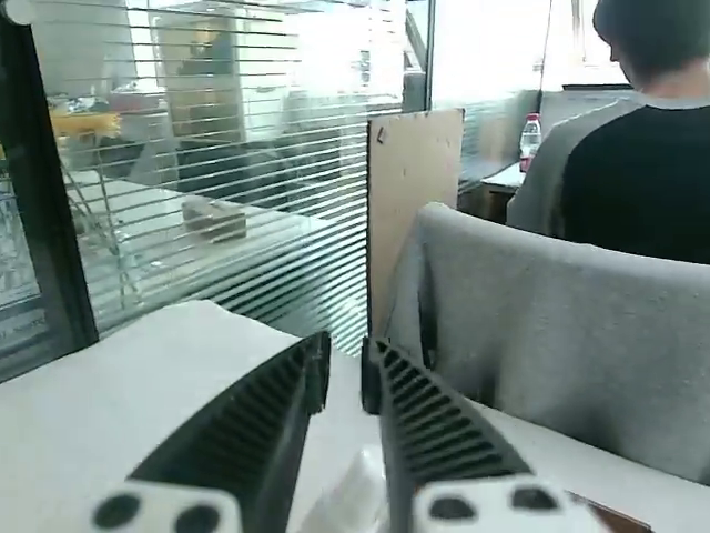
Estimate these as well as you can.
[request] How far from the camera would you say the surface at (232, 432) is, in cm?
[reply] 9.3 centimeters.
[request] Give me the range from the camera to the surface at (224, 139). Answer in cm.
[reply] 87.5 centimeters.
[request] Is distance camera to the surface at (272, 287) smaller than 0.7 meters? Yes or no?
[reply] No.
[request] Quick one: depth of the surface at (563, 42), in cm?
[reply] 180.7 centimeters.
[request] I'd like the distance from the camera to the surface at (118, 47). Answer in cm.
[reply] 69.2 centimeters.
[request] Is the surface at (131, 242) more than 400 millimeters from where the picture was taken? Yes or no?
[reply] Yes.
